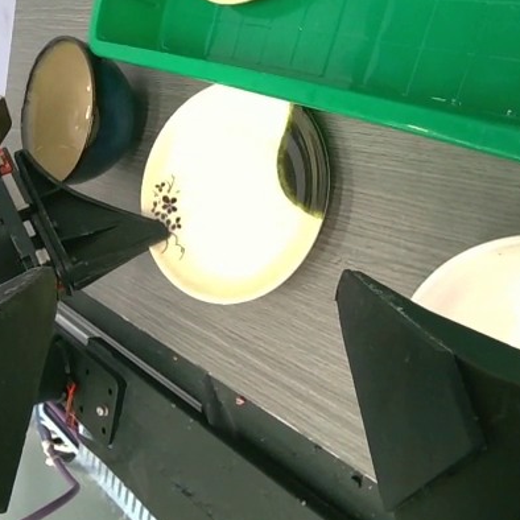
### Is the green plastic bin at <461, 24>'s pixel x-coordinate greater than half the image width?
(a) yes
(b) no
a

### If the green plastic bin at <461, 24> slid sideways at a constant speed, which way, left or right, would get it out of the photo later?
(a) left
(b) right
a

